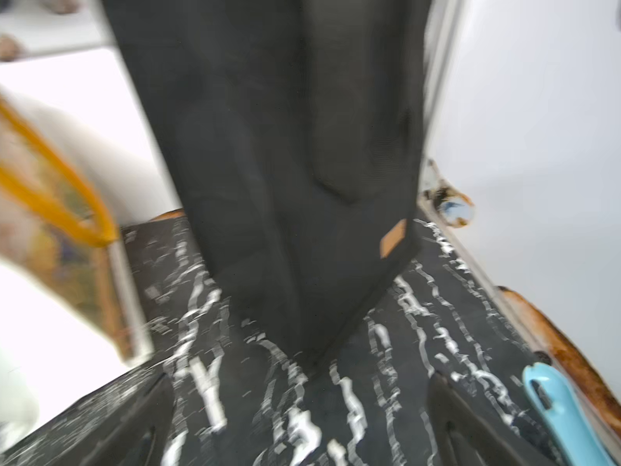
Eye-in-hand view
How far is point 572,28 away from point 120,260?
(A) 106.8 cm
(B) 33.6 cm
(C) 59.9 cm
(C)
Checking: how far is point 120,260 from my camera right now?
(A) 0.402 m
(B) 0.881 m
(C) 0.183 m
(A)
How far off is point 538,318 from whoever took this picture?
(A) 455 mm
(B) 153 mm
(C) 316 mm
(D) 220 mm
(C)
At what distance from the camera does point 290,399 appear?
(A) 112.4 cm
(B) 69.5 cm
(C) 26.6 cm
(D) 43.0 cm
(C)
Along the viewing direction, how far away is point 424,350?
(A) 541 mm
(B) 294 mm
(B)
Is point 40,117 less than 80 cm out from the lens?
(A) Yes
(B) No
(A)
